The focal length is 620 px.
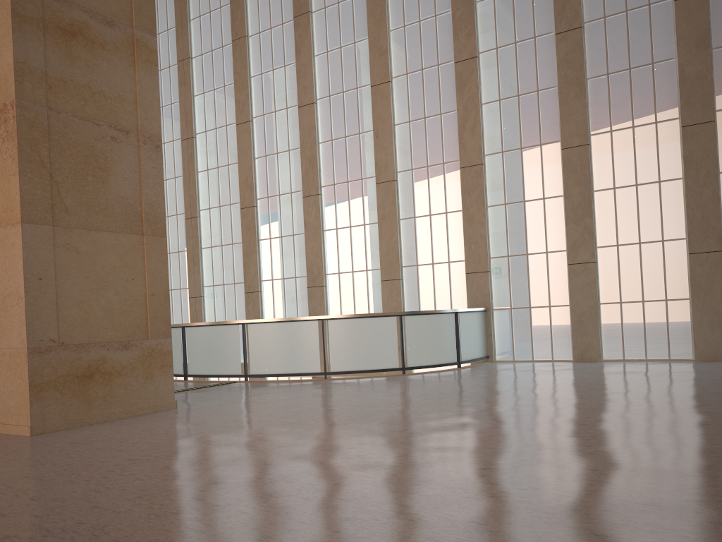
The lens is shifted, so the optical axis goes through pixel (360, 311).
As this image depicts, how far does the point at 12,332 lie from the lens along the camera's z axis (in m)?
10.5

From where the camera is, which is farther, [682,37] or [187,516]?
[682,37]

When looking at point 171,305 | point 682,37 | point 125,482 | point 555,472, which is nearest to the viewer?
point 555,472

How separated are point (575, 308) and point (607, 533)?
1509 cm

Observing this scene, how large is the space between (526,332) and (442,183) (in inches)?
226

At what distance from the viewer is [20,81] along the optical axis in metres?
10.4

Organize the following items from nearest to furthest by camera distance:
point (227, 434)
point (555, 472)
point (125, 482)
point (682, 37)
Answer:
point (555, 472) → point (125, 482) → point (227, 434) → point (682, 37)

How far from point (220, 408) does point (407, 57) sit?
1501 cm

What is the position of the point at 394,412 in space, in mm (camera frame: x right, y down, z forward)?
(578, 1733, 10760)

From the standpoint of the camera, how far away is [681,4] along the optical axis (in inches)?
675

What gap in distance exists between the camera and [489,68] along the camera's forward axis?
2024 centimetres

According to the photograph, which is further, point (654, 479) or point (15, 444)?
point (15, 444)

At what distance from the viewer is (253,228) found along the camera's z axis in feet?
83.9

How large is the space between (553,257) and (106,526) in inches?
651

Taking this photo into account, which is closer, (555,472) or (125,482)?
(555,472)

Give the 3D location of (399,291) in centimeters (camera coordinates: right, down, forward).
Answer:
(136, -73, 2201)

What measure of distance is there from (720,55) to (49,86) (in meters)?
16.5

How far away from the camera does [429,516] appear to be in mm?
5120

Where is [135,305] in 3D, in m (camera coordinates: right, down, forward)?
(-4.39, -0.13, 12.16)

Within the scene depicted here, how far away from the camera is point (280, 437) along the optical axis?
8.96m

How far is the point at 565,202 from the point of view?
1889 cm

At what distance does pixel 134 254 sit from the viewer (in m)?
12.2

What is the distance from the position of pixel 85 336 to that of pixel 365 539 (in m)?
8.32
